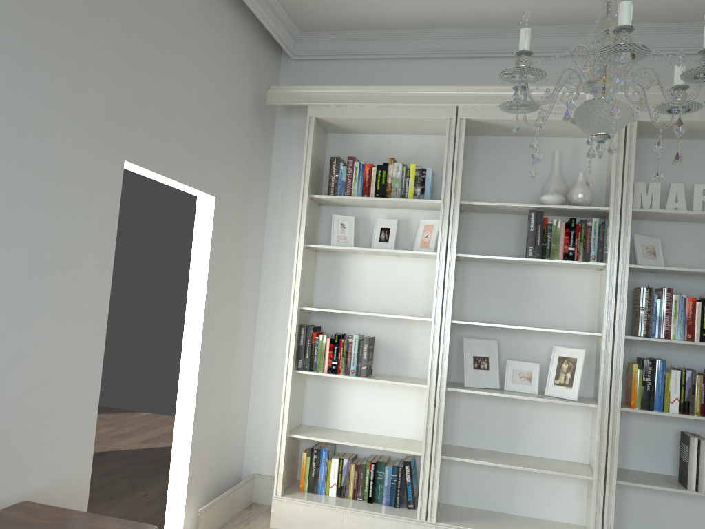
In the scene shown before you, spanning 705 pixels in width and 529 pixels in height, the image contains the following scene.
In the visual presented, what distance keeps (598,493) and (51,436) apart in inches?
111

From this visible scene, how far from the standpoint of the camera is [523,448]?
3.88 m

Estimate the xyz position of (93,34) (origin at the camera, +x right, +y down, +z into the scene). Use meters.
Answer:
(-1.05, -0.93, 2.48)

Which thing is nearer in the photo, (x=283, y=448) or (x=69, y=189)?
(x=69, y=189)

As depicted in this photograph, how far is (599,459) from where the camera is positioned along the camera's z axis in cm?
343

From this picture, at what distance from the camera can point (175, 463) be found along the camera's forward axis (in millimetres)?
3542

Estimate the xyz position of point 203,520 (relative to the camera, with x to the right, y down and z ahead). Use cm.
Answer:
(-86, 148, 354)

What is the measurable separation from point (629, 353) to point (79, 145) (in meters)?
3.27

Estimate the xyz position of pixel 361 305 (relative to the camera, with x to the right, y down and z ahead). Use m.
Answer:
(0.06, 0.28, 4.20)

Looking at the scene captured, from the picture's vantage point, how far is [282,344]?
14.1 feet

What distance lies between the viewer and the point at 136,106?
2.80 metres

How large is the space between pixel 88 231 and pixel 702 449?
333 cm

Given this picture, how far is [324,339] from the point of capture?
12.9 ft

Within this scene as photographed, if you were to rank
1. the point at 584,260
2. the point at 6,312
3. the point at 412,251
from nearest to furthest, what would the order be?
the point at 6,312, the point at 584,260, the point at 412,251

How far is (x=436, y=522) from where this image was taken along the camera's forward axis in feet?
11.8

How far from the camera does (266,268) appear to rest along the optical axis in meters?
4.38

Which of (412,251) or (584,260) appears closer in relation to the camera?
(584,260)

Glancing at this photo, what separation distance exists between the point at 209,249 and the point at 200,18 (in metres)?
1.28

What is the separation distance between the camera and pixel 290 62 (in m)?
4.45

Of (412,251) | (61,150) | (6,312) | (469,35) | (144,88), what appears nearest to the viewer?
(6,312)

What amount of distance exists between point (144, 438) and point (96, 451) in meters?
0.61

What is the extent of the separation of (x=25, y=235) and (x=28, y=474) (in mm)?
901

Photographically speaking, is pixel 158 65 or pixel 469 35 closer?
pixel 158 65
